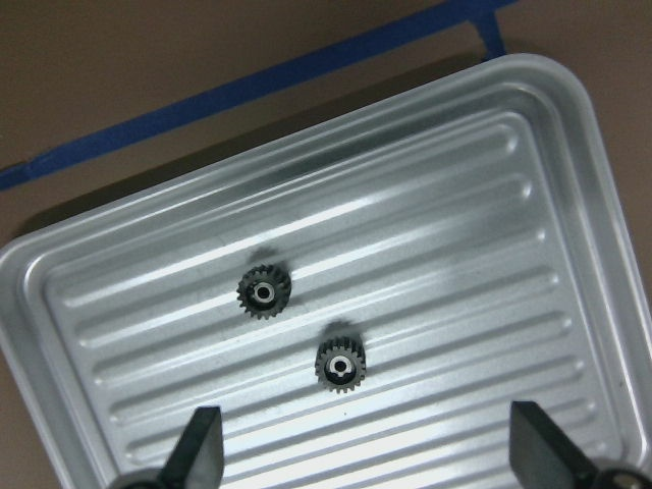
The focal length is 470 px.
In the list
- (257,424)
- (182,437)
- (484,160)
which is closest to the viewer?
(182,437)

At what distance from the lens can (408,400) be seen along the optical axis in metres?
0.205

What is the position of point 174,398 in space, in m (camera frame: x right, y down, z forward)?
(-0.069, 0.069, 0.212)

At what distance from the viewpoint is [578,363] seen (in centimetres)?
19.8

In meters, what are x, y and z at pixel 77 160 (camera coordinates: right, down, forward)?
(-0.107, -0.036, 0.203)

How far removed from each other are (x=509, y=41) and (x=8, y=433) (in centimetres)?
28.1

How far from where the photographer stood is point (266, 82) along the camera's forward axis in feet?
0.637

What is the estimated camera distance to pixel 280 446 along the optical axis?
8.34 inches

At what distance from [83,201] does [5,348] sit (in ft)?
0.236

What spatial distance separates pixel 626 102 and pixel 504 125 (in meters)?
0.049

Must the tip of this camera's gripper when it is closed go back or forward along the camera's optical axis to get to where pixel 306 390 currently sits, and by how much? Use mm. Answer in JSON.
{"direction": "forward", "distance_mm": 47}

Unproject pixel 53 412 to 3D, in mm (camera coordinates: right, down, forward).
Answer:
(-123, 75, 211)

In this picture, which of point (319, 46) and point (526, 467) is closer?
point (526, 467)

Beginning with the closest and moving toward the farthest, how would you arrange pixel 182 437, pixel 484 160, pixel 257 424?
pixel 182 437 < pixel 484 160 < pixel 257 424

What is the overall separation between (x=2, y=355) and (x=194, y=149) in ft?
0.423

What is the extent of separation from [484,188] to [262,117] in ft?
0.313

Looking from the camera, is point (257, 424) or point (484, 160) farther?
point (257, 424)

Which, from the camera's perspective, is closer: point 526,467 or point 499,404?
point 526,467

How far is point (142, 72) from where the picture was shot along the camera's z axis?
7.75 inches

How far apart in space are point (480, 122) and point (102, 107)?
15.6 cm

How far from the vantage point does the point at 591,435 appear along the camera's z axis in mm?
202

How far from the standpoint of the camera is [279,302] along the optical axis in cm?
19.1

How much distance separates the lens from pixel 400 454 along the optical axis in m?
0.209

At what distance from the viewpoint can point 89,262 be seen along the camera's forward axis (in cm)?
20.5

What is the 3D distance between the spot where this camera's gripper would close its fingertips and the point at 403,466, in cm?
6.7

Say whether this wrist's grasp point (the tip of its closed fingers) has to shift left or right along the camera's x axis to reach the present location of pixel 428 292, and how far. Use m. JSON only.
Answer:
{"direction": "right", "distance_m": 0.030}

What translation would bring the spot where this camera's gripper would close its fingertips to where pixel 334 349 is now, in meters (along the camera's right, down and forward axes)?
(-0.009, -0.015, 0.032)
